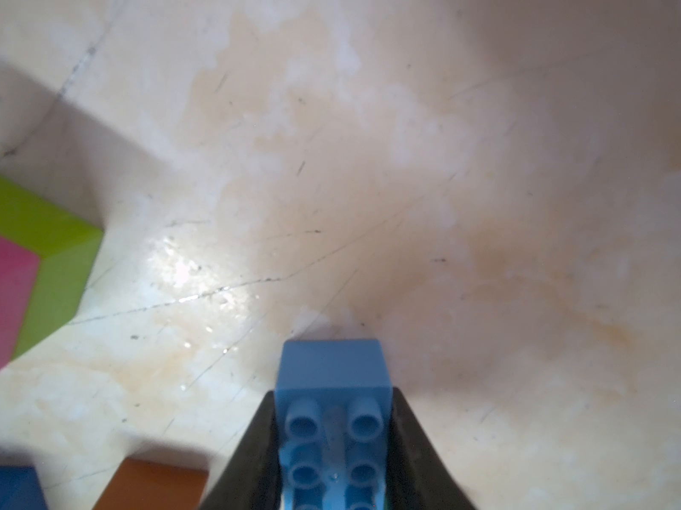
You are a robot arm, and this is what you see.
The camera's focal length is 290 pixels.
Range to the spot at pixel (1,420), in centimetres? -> 9.5 centimetres
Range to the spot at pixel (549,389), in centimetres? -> 11.0 centimetres
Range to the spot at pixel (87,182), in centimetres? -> 7.3 centimetres
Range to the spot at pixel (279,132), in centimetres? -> 7.4 centimetres
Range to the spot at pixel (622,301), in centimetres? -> 10.0 centimetres
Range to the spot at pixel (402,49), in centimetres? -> 7.1 centimetres
